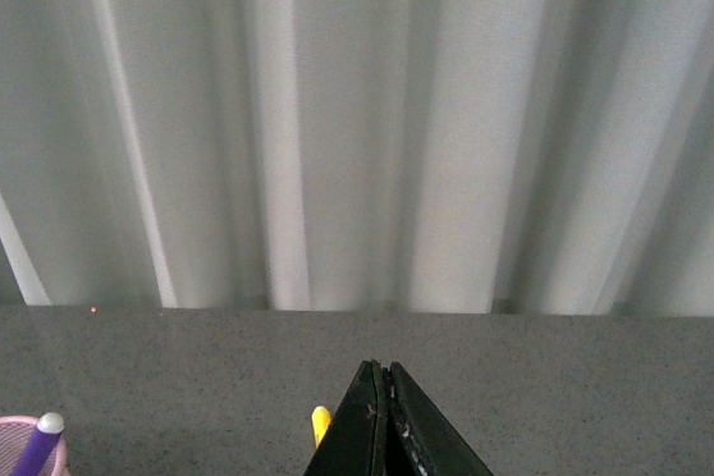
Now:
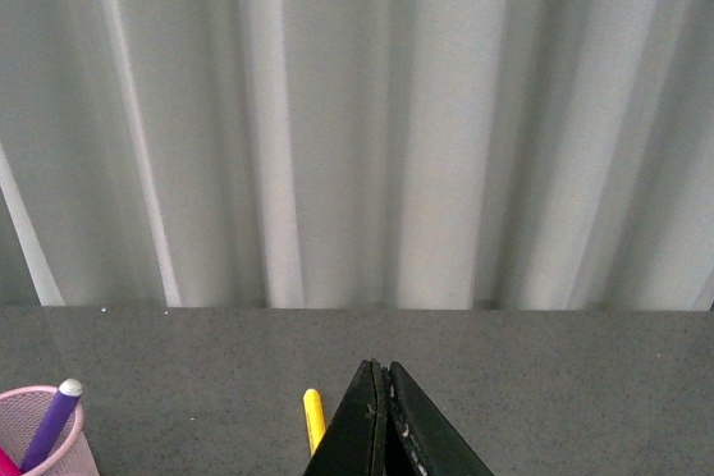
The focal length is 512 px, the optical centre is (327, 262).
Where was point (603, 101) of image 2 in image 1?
[648, 91]
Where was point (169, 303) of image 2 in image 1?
[164, 304]
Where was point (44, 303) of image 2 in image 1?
[28, 302]
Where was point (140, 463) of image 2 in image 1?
out of view
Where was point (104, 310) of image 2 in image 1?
[93, 310]
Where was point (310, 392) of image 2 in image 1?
[319, 409]
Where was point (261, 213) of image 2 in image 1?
[265, 208]
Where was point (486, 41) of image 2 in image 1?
[522, 22]
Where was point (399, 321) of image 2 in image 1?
[413, 327]
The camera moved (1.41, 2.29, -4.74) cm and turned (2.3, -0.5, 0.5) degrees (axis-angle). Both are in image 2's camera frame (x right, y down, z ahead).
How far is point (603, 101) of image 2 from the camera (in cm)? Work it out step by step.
Match in image 1: (648, 91)
Lens distortion: small
Without the rotation = (648, 91) rotated by (-2.3, 0.5, -0.5) degrees = (649, 110)
Parallax in x = 649 - 603 = 46 px
Pixels from centre = 649 - 327 = 322 px
Depth = (focal length * move right - pixels from centre * move ahead) / parallax = (512 * 1.41 - 322 * (-4.74)) / 46 = (721.92 - (-1526.28)) / 46 = 2248.2 / 46 = 48.9 cm
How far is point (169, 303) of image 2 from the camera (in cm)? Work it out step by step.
Match in image 1: (164, 304)
Lens distortion: small
Without the rotation = (164, 304) rotated by (-2.3, 0.5, -0.5) degrees = (169, 326)
Parallax in y = 326 - 303 = 23 px
Pixels from centre = 326 - 262 = 64 px
Depth = (focal length * move down - pixels from centre * move ahead) / parallax = (512 * 2.29 - 64 * (-4.74)) / 23 = (1172.48 - (-303.36)) / 23 = 1475.84 / 23 = 64.2 cm
